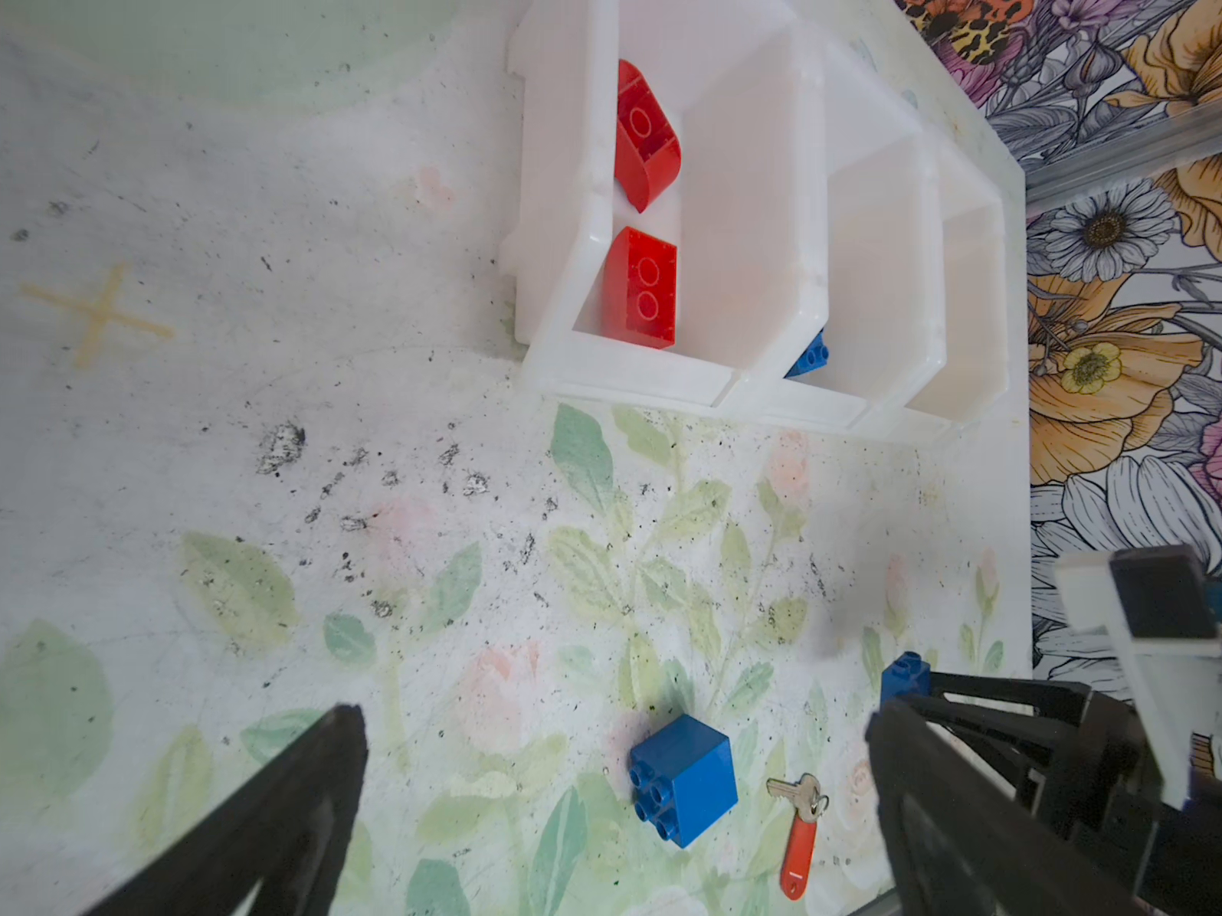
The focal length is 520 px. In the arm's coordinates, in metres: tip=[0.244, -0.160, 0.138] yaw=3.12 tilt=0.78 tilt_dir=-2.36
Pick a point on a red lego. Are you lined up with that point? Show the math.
Red lego: pixel (646, 167)
Spot straight below the gripper: (431, 602)
Gap right in the image ≈ 0.092 m
Gap up in the image ≈ 0.186 m
Image right, in the arm's axes = (cos(yaw), sin(yaw)) = (cos(3.12), sin(3.12)) = (-1.000, 0.022)
Image up, in the arm's axes = (-sin(yaw), cos(yaw)) = (-0.022, -1.000)
Move = gap right · image right + gap up · image up = 0.092 · (-1.000, 0.022) + 0.186 · (-0.022, -1.000) = (-0.096, -0.184) m
New position = tip + move = (0.244, -0.160) + (-0.096, -0.184) = (0.148, -0.344) m
Distance to move = √((-0.096)² + (-0.184)²) = 0.208 m
Lined up (within 0.02 m)? 0.208 ≥ 0.02, so no
